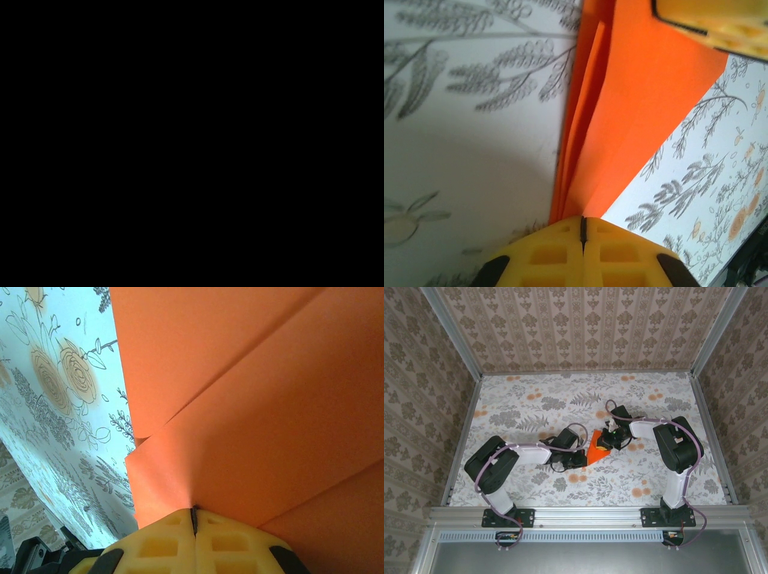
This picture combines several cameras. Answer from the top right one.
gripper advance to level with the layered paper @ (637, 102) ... 2.3 cm
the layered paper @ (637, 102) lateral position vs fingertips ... right by 2.2 cm
